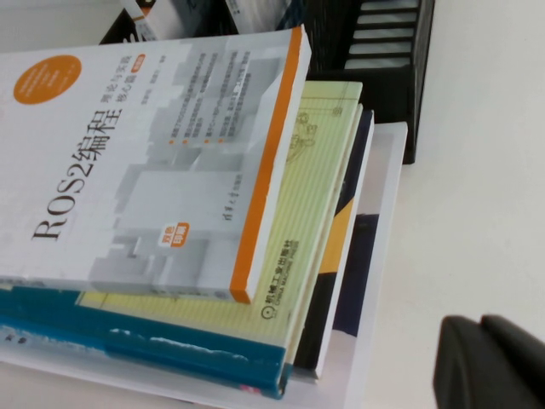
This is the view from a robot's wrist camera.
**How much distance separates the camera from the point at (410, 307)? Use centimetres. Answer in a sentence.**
The point at (410, 307) is at a depth of 35.1cm.

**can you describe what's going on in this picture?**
a stack of books sits on a pale surface, with a white and orange one about ros2 on top. there's a black slotted object behind the stack, and a dark blurry shape, probably part of the gripper, shows at the bottom right.

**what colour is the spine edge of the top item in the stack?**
orange

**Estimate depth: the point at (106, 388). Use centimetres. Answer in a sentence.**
From the lens, the point at (106, 388) is about 35.5cm away.

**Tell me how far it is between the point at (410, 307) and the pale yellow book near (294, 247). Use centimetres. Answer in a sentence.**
In the real scene, the point at (410, 307) and the pale yellow book near (294, 247) are separated by 12.8cm, point to point.

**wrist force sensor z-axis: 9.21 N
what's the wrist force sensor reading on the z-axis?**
the wrist force sensor reads 9.21 N on the z-axis.

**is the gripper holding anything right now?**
no, nothing that i can see

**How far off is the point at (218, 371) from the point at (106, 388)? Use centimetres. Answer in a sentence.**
The distance from the point at (106, 388) to the point at (218, 371) is 15.4cm.

